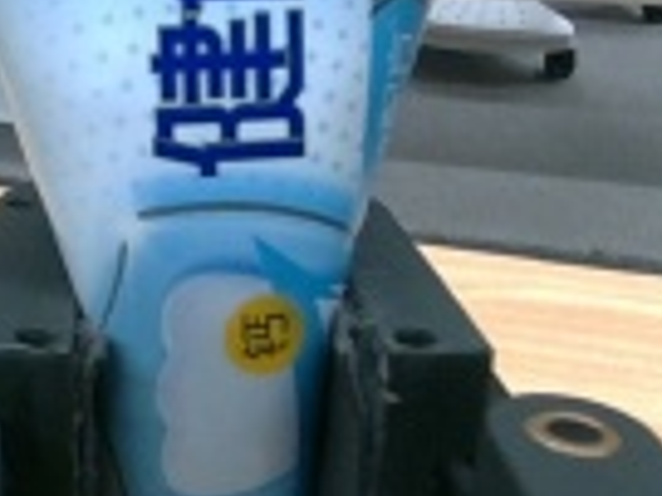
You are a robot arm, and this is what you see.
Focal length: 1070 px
> Please tell me the depth of point (438, 17) as seen from the camera. Use a full sentence.
As far as I can tell, point (438, 17) is 5.9 feet from the camera.
> Which one is closer to the lens, point (473, 488) or point (644, 41), in this image? Use a full sentence.
Measured from the camera, the closer of point (473, 488) and point (644, 41) is point (473, 488).
> Distance of point (463, 7) from the lens? Use a full sentence.
From where the picture was taken, point (463, 7) is about 5.9 feet away.
> Which has the lower depth value, point (100, 390) or point (551, 27)? Use a full sentence.
When point (100, 390) and point (551, 27) are compared by distance to the camera, the closer is point (100, 390).
> Quick sanity check: point (2, 297) more than 0.4 feet out from the camera? Write 1 for yes and 0 for no.
0
